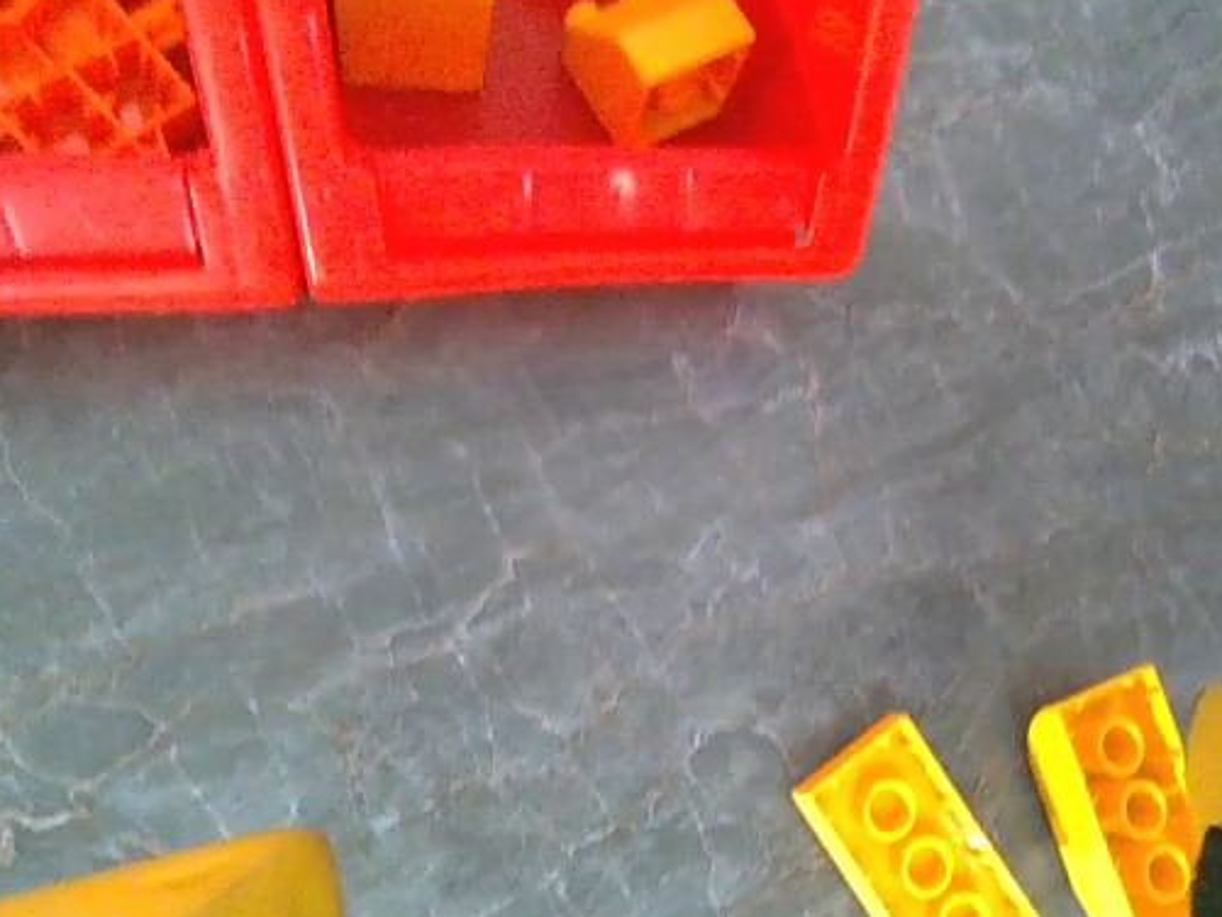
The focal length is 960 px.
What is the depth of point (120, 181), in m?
0.164
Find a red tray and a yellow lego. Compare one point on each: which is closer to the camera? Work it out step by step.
Red tray: at (428, 196), depth ≈ 18.3 cm
Yellow lego: at (928, 874), depth ≈ 22.4 cm
Compare the depths: 18.3 < 22.4
Closer to the camera: red tray
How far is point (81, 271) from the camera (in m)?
0.170
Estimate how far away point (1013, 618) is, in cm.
25.5
